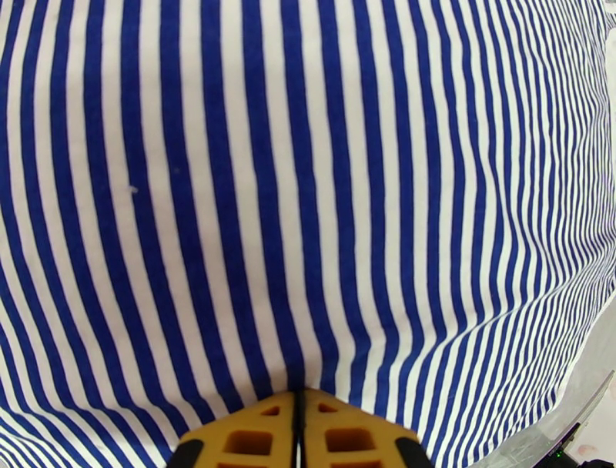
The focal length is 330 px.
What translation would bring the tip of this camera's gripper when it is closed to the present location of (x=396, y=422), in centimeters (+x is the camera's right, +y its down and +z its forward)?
(3.7, 2.6, 2.2)

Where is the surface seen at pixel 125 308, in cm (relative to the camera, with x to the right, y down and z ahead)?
(-4.4, 1.7, 7.1)

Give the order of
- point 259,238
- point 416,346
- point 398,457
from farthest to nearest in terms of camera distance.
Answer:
point 416,346, point 259,238, point 398,457

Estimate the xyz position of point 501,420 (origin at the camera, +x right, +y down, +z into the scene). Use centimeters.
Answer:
(13.2, 11.7, 15.2)

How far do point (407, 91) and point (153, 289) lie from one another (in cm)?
8.5

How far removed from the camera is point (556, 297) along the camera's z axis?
0.429 ft

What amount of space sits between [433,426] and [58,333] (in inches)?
6.15

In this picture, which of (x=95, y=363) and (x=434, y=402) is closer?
(x=95, y=363)

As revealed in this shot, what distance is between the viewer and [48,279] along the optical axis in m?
0.06

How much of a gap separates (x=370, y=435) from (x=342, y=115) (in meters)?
0.08

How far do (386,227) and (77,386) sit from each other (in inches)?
4.07

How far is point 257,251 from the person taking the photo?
0.257 ft

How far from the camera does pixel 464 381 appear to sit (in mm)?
122

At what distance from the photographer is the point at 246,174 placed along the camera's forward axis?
0.07 meters

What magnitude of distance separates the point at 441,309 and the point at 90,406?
0.12m

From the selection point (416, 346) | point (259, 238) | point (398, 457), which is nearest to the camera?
point (398, 457)

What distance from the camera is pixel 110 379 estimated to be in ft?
0.24

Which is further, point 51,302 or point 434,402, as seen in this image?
point 434,402

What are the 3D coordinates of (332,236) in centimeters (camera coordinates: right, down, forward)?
(0.8, -0.1, 8.3)

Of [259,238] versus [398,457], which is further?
[259,238]

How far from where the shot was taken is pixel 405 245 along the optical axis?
3.58 inches

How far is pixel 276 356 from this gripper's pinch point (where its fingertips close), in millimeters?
19

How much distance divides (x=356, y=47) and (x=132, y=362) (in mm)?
103

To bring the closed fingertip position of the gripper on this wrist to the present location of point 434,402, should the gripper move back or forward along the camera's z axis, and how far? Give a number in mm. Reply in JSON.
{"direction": "forward", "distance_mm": 28}

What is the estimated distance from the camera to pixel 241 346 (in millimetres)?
83

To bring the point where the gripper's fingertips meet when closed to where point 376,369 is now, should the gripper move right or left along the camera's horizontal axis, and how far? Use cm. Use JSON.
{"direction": "right", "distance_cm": 2.3}

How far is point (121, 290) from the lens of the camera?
0.07 metres
